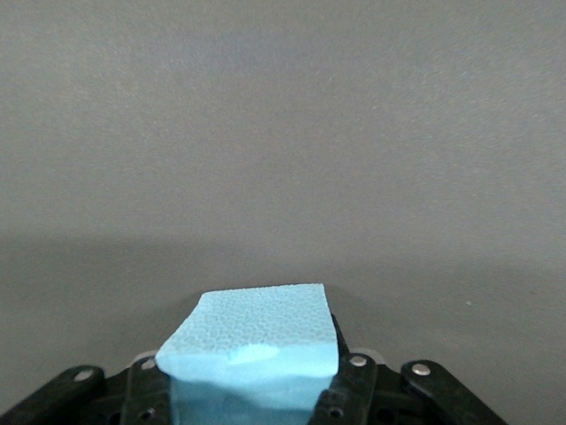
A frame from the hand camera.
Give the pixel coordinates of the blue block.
x=257, y=328
